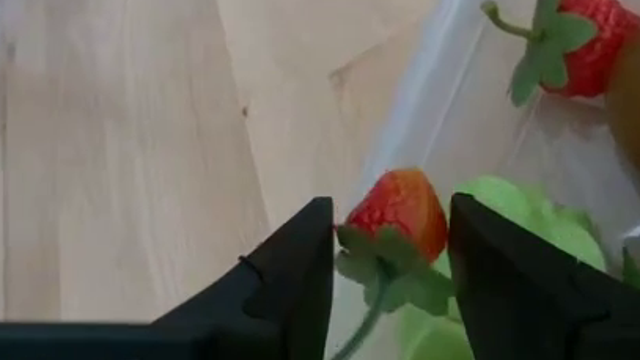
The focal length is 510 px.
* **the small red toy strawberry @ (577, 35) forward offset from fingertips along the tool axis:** 0.041m
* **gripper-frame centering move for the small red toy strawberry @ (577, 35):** 0.053m right, 0.032m up
